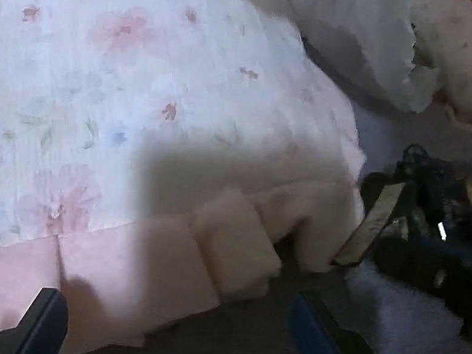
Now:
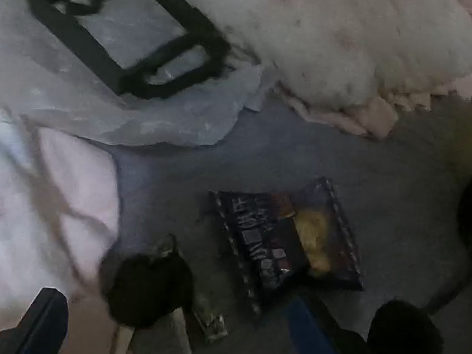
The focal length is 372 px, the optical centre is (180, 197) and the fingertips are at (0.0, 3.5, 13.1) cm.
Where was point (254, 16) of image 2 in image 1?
[435, 30]
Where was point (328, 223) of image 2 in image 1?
out of view
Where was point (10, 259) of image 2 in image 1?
[322, 136]
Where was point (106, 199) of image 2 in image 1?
[350, 125]
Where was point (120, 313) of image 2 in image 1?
[368, 206]
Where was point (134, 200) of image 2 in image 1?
[364, 136]
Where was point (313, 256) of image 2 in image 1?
out of view
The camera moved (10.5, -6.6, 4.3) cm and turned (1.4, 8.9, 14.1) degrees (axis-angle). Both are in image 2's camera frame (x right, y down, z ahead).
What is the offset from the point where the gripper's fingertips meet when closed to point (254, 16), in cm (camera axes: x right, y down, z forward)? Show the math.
In image 1: (435, 30)
Lens distortion: too large to triangulate
Estimated depth ≈ 28.7 cm
Right of the camera ≈ 6.3 cm
Down from the camera ≈ -15.5 cm
From the fingertips = (right, down, depth) − fingertips = (6.3, -15.5, 28.7) − (0.0, 3.5, 13.1) = (6.3, -19.0, 15.6) cm
Would closing now pinch that exact spot? no
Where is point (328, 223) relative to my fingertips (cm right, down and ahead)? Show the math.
In image 1: out of view, so can't triangulate
Estimated depth ≈ 20.9 cm
Right of the camera ≈ 8.8 cm
Down from the camera ≈ 1.5 cm
From the fingertips = (right, down, depth) − fingertips = (8.8, 1.5, 20.9) − (0.0, 3.5, 13.1) = (8.8, -2.0, 7.8) cm
Would closing now pinch that exact spot? no
